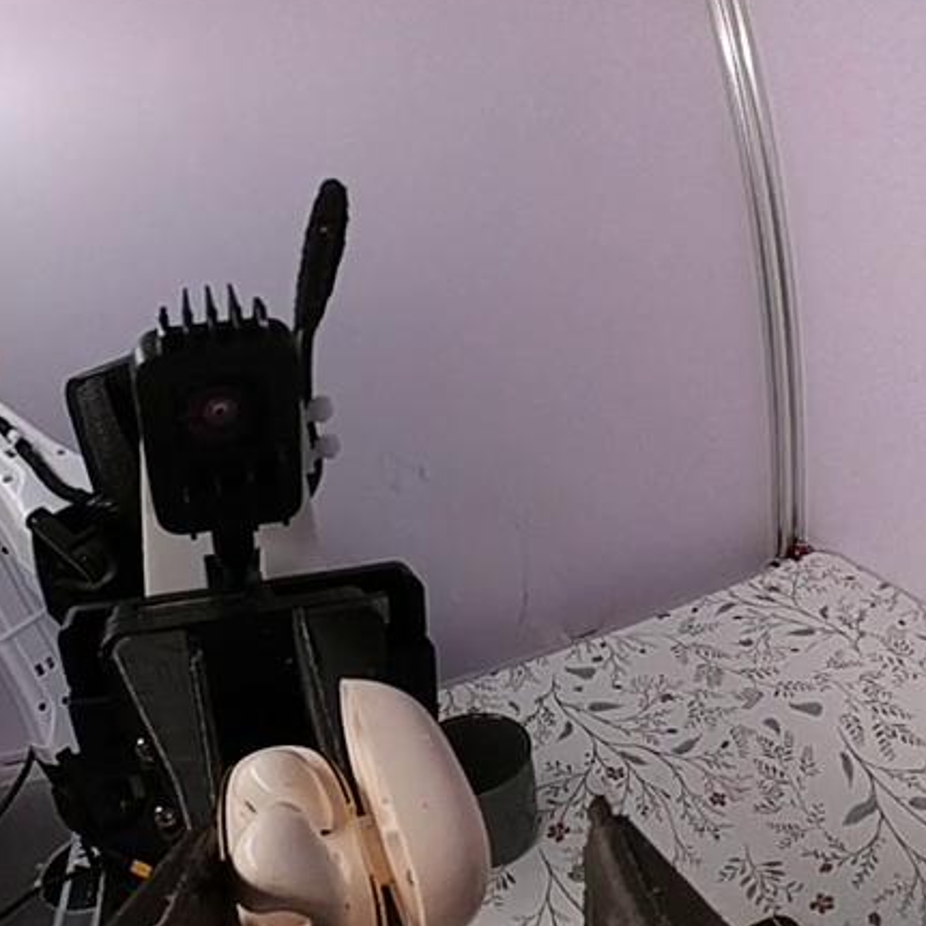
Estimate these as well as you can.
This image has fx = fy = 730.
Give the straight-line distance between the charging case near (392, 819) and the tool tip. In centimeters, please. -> about 0.6 centimeters
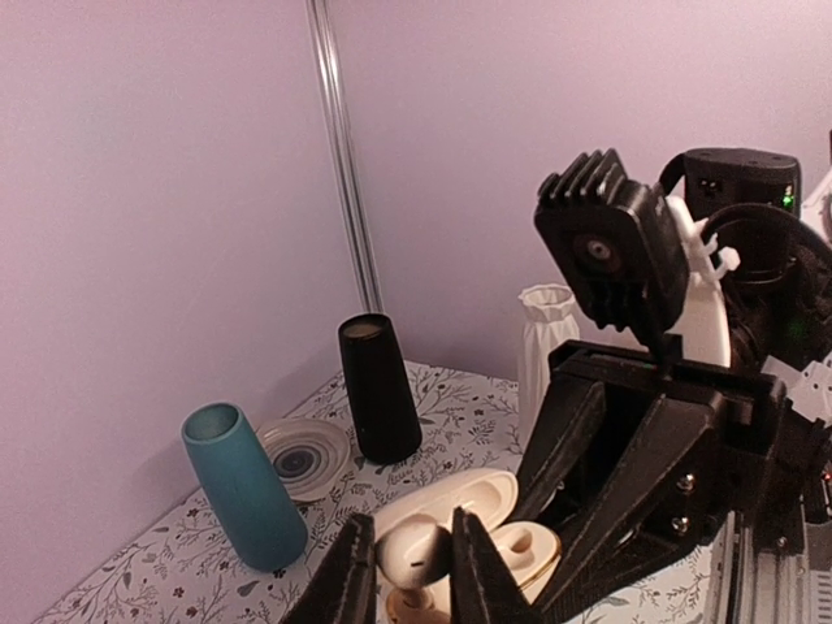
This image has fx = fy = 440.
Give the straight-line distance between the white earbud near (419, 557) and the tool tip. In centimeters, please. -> about 0.7 centimeters
